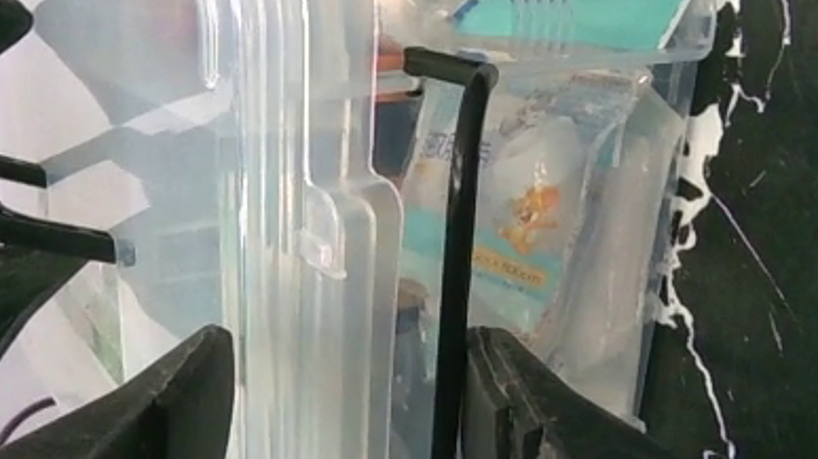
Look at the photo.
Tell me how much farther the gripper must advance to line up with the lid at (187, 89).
1.8 in.
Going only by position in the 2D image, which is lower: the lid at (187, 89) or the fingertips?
The fingertips.
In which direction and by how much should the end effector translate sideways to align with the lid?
1.2 in to the left.
